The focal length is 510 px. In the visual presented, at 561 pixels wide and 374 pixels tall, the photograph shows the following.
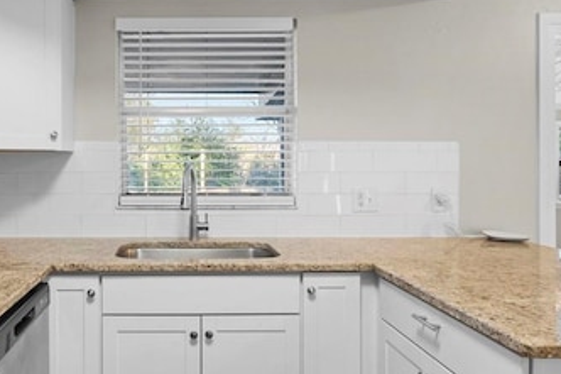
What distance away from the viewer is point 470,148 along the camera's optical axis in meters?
2.94

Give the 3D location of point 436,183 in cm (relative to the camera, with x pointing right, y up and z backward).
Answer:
(78, 2, -290)

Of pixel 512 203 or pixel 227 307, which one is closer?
pixel 227 307

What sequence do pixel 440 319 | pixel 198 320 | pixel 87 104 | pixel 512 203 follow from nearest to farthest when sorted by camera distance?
pixel 440 319
pixel 198 320
pixel 87 104
pixel 512 203

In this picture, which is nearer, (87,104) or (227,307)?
(227,307)

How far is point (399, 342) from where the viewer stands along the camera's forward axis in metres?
1.94

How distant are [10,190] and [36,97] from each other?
0.63 meters

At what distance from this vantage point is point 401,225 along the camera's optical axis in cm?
286

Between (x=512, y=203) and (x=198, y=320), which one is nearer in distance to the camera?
(x=198, y=320)

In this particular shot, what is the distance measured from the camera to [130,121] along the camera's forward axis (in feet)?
8.58

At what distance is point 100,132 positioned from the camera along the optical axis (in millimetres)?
2555

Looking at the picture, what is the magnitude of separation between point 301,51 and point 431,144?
84cm

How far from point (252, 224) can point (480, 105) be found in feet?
4.43

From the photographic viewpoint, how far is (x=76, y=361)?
192 cm

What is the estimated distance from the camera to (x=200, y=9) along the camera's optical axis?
2.63 meters

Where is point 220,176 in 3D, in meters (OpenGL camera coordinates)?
(-0.33, 0.05, -2.71)

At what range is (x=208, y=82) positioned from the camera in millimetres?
2674

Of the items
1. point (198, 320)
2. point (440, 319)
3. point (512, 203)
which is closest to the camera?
point (440, 319)

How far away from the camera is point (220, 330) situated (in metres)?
2.03

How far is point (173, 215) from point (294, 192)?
646 mm

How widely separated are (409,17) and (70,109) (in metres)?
1.83

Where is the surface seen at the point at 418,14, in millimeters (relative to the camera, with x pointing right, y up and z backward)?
(696, 909, -2858)

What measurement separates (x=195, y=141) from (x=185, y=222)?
432mm
